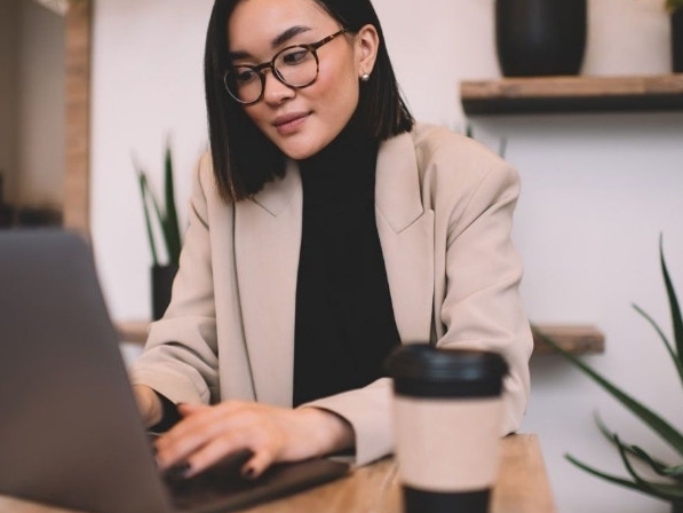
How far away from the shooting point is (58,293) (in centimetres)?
66

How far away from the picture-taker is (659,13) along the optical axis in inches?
88.5

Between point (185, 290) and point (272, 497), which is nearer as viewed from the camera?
point (272, 497)

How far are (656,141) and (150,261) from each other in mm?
1438

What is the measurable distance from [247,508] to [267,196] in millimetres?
886

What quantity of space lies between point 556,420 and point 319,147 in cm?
118

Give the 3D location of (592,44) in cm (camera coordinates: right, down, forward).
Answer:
(65, -55, 228)

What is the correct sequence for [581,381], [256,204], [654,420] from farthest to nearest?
[581,381], [654,420], [256,204]

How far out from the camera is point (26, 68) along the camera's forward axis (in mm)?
4165

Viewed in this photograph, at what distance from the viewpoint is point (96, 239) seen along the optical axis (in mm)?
2591

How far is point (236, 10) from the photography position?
1493 millimetres

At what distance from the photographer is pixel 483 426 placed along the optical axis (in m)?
0.64

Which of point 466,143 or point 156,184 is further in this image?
point 156,184

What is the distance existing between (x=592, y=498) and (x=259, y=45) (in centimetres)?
153

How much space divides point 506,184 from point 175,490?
32.7 inches

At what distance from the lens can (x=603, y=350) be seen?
2074 mm

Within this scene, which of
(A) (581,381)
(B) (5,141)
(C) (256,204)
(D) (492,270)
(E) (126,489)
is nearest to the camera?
(E) (126,489)

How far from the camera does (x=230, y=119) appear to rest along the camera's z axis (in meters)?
1.59

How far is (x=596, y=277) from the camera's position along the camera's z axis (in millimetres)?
2293

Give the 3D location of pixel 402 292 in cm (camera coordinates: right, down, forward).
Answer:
(10, 6, 142)

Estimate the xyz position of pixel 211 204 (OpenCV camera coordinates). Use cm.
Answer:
(-23, -9, 157)

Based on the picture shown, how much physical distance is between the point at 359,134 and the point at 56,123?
2.71 metres

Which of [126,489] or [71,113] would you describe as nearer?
[126,489]
